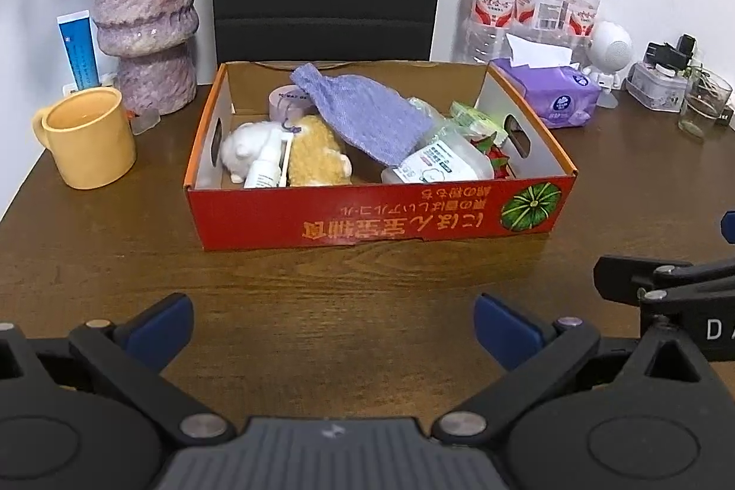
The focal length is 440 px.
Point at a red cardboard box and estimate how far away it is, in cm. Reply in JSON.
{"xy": [366, 210], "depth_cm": 34.1}
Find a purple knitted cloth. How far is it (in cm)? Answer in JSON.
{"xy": [363, 111], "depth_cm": 40.3}
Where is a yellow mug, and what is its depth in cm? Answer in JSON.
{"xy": [87, 133], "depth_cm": 38.2}
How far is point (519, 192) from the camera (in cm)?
34.4
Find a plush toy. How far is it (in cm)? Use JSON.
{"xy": [244, 143], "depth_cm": 40.2}
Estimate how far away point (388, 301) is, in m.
0.328
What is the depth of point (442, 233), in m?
0.369
